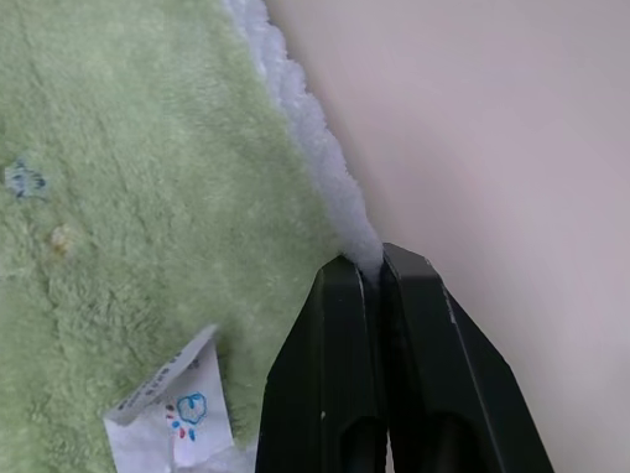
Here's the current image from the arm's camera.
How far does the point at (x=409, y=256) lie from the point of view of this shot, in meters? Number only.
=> 0.084
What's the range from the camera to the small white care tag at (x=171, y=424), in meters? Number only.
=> 0.105
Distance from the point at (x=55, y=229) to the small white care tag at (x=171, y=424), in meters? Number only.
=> 0.055
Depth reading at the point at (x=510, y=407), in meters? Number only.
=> 0.060
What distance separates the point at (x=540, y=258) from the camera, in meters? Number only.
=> 0.194
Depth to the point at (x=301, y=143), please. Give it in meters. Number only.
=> 0.114
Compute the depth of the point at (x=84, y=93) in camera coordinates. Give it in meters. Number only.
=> 0.130
